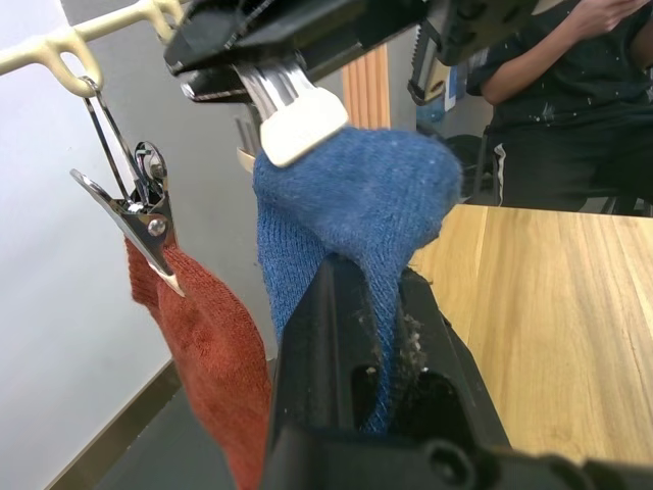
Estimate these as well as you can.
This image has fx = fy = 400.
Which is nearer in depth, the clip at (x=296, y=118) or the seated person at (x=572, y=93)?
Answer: The closer one is the clip.
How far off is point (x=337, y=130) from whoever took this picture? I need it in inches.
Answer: Maybe 3.4 in.
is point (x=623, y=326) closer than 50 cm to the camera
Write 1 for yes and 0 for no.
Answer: 1
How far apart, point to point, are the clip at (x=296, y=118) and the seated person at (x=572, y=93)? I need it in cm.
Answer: About 103.5 cm, straight-line.
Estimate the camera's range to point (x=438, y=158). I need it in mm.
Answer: 81 mm.
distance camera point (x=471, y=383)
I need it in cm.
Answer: Roughly 6.5 cm.
